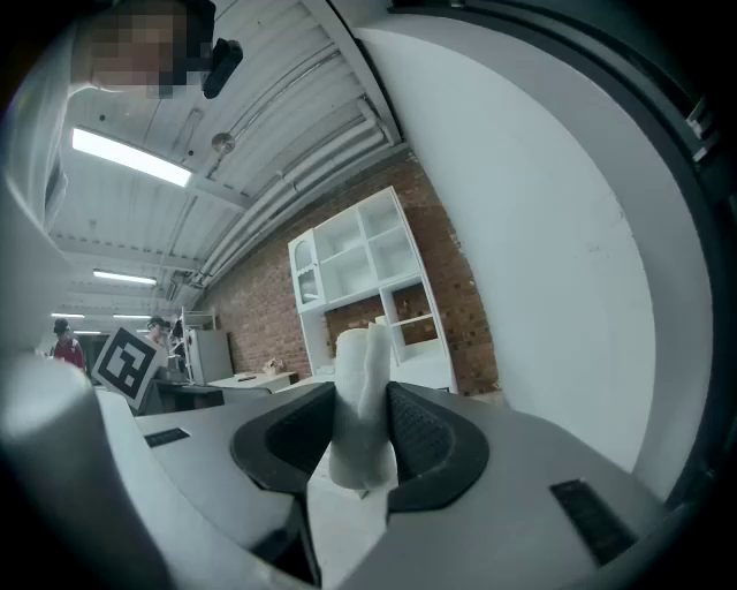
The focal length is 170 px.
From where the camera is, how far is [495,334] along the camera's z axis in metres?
0.940

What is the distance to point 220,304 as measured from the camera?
256.6cm

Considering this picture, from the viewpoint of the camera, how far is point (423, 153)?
3.564 ft

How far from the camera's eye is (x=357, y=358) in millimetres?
99

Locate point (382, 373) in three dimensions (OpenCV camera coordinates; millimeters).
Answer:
(10, 46, 98)

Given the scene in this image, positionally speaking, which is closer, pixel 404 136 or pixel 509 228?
pixel 509 228

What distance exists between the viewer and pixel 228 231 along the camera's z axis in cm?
206.7

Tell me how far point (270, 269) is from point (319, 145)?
1.516 meters

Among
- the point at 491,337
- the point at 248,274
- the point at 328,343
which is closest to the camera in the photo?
the point at 491,337

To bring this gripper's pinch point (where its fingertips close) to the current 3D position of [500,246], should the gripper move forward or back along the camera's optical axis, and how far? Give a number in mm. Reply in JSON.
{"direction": "forward", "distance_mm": 485}

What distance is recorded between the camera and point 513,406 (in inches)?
29.80

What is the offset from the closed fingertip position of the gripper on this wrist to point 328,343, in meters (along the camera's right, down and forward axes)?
(-0.344, 0.388, 1.447)

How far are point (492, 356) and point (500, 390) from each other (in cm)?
26.2

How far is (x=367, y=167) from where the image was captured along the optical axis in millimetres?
1537

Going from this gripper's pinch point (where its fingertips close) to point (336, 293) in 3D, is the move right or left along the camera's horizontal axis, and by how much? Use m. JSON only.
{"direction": "left", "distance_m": 0.232}

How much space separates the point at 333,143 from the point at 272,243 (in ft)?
4.595

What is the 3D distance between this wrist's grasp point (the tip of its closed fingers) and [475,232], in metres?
0.999

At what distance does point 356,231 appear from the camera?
1.425 metres

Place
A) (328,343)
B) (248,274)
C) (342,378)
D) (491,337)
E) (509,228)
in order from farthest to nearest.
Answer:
(248,274) > (328,343) > (491,337) > (509,228) > (342,378)

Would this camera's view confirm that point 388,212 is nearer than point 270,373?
Yes

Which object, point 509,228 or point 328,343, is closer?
point 509,228

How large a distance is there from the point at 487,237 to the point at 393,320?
0.712 metres

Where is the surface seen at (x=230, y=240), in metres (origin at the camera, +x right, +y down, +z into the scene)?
(-1.829, -0.754, 1.935)

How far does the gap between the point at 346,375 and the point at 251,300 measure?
8.380 feet

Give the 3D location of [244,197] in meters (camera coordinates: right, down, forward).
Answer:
(-1.498, -1.212, 1.710)

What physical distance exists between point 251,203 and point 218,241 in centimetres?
104.8

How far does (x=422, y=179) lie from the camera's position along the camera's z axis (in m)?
1.308
